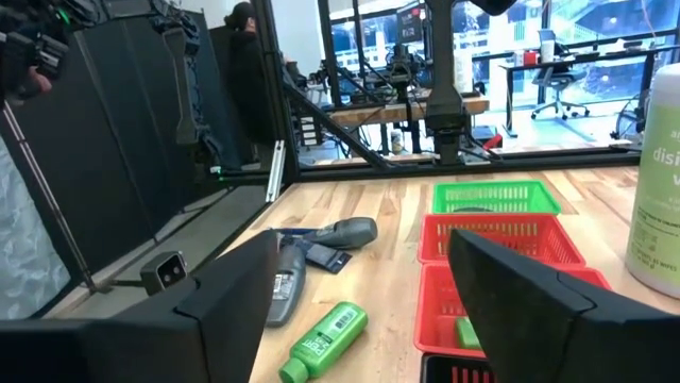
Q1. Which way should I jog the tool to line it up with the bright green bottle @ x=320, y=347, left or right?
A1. Confirmed: left.

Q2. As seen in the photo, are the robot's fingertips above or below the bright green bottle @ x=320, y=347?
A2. In the photo, the robot's fingertips are above the bright green bottle @ x=320, y=347.

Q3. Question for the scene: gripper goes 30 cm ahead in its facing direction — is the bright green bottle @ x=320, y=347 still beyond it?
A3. no

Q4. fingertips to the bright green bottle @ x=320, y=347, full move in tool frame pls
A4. Go 2.7 cm left, 18.4 cm down and 14.4 cm forward.

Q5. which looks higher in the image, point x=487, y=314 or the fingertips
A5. The fingertips are higher in the image.

